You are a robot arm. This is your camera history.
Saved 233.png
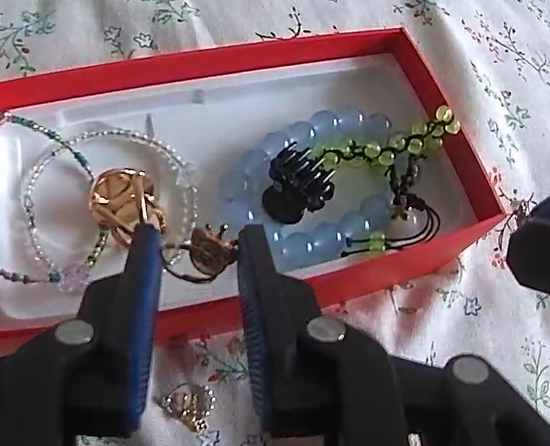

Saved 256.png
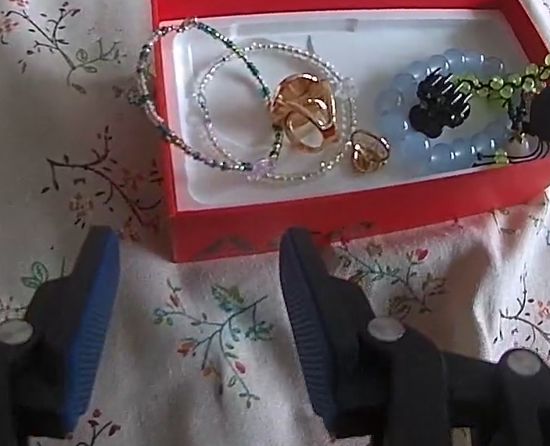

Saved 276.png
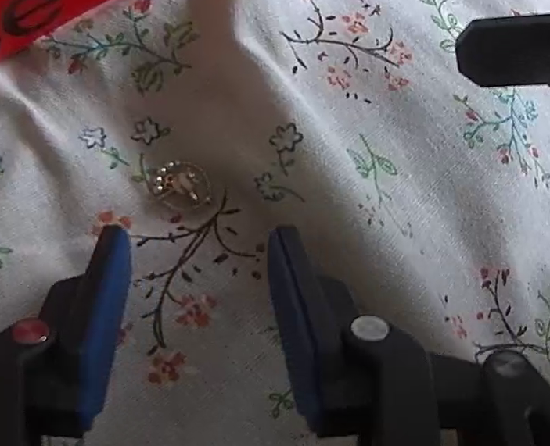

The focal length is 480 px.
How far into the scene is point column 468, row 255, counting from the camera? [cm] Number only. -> 15.2
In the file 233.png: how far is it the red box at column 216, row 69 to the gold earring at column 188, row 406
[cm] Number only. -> 12.8
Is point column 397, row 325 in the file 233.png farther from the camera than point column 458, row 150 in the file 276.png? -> yes
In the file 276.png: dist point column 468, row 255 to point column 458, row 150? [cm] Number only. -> 3.7
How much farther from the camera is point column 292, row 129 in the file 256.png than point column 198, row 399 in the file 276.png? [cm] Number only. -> 5.1
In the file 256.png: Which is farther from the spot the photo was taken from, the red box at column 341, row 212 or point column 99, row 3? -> point column 99, row 3
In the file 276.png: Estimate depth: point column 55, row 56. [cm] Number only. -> 13.4
